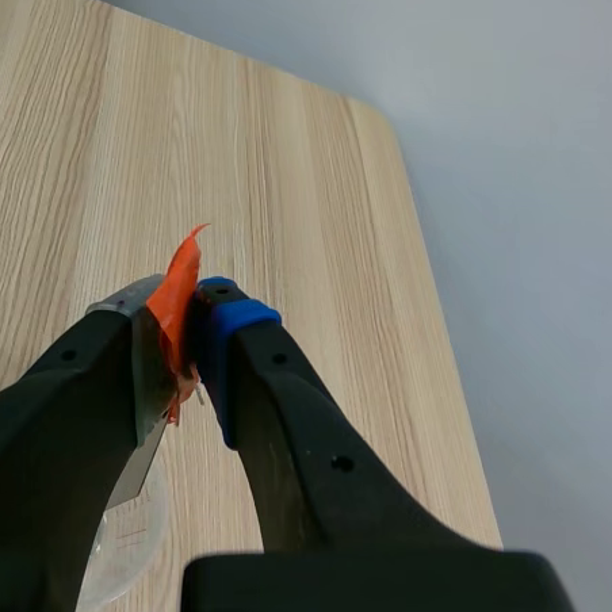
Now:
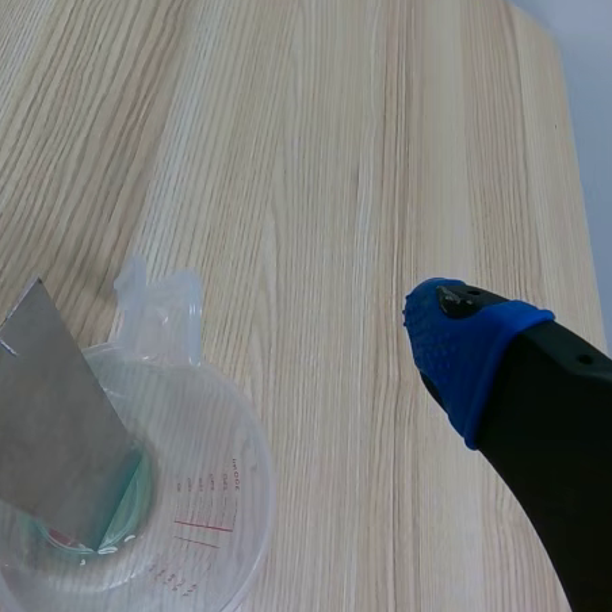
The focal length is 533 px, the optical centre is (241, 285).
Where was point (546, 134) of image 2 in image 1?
[387, 196]
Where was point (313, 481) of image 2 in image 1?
[222, 496]
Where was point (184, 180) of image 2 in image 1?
[97, 290]
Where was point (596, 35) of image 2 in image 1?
[416, 113]
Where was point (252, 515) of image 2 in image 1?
[157, 513]
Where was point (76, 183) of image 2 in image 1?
[16, 308]
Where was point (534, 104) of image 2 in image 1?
[374, 175]
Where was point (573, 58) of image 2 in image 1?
[405, 130]
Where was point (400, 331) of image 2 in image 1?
hidden
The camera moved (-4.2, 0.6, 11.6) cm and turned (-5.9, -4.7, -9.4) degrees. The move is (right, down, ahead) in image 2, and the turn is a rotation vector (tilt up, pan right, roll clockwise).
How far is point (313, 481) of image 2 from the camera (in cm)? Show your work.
Match in image 1: (222, 496)
Lens distortion: small
Without the rotation = (222, 496) rotated by (5.9, 4.7, 9.4) degrees = (237, 433)
Shift in x = 237 - 313 = -76 px
Pixels from centre = 237 - 241 = -4 px
Depth = (focal length * move right - pixels from centre * move ahead) / shift = (533 * (-4.2) - (-4) * 11.6) / (-76) = (-2238.6 - (-46.4)) / (-76) = -2192.2 / (-76) = 28.8 cm
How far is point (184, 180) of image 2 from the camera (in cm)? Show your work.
Match in image 1: (97, 290)
Lens distortion: small
Without the rotation = (97, 290) rotated by (5.9, 4.7, 9.4) degrees = (148, 216)
Shift in x = 148 - 184 = -36 px
Pixels from centre = 148 - 241 = -93 px
Depth = (focal length * move right - pixels from centre * move ahead) / shift = (533 * (-4.2) - (-93) * 11.6) / (-36) = (-2238.6 - (-1078.8)) / (-36) = -1159.8 / (-36) = 32.2 cm
